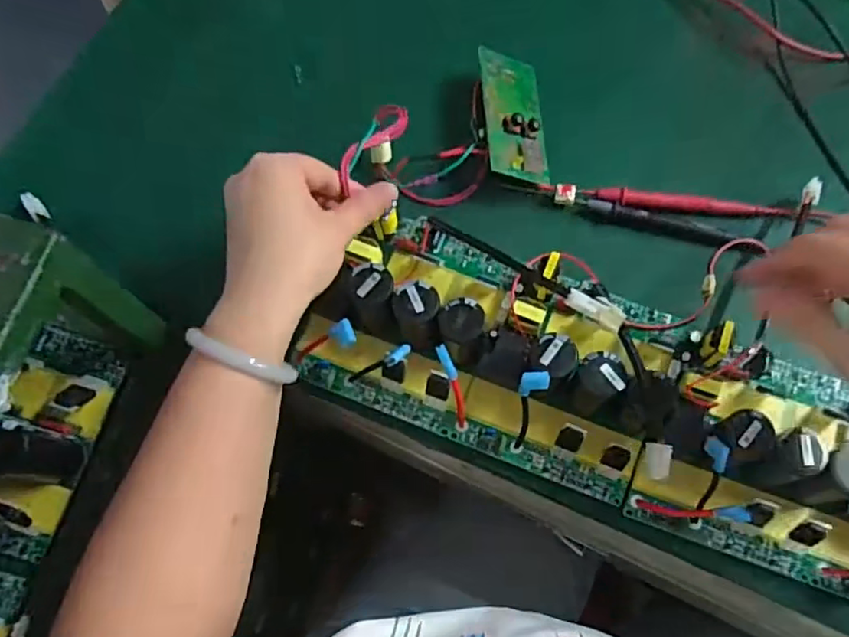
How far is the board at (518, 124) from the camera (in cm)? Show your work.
Opposite edges: (504, 55), (520, 181)
Real size ≈ 9.4 cm
Size in the image = √((520 - 504)² + (181 - 55)²) = 127 px
Focal length ≈ 600 px
Distance = focal length · real size / size in the image = 600 · 9.4 / 127 = 44.4 cm
